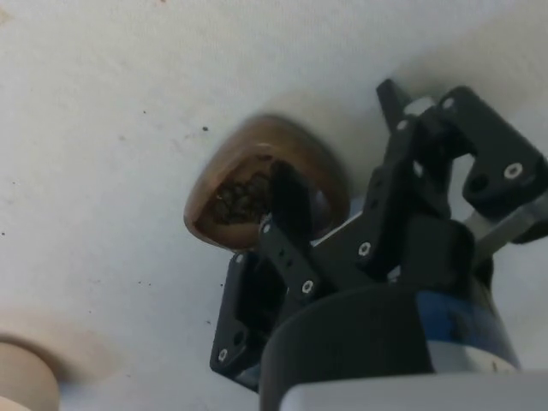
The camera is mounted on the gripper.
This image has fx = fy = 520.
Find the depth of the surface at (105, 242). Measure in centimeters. approximately 34.1 cm
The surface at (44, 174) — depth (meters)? approximately 0.302 m
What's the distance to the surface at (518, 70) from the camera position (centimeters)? approximately 22.8 cm
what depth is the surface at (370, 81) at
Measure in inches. approximately 9.4 in
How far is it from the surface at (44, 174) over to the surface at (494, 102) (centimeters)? approximately 24.3 cm
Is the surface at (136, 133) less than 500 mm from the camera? yep
